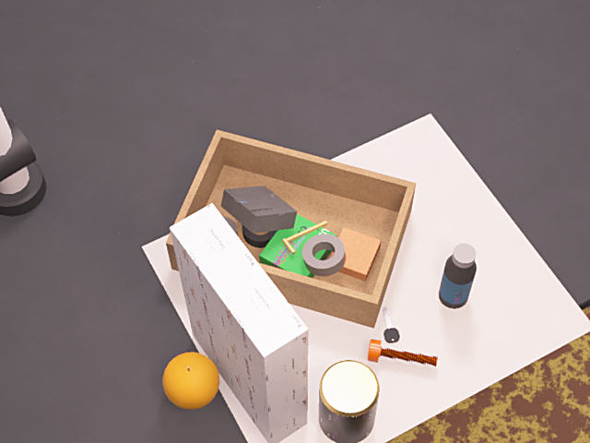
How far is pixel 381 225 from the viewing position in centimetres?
151.3

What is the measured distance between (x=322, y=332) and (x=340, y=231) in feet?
0.533

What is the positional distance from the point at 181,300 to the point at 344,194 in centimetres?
28.6

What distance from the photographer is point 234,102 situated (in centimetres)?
163.7

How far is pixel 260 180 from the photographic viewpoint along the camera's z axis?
5.102 ft

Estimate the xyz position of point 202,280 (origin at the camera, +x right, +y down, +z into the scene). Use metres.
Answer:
(-0.104, 0.066, 1.171)

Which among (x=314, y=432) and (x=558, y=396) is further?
(x=558, y=396)

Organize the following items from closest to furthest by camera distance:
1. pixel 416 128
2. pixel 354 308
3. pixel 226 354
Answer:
pixel 226 354, pixel 354 308, pixel 416 128

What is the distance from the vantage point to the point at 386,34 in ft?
5.603

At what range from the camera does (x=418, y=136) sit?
62.93 inches

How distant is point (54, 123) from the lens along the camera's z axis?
161.9 centimetres

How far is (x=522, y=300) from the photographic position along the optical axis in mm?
1452

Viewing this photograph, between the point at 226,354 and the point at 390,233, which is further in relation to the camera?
the point at 390,233

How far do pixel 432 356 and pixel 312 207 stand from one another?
0.293m

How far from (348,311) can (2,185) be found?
20.78 inches

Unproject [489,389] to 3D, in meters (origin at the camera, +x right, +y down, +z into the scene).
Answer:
(0.418, 0.361, 2.230)

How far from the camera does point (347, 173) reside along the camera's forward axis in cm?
148.2
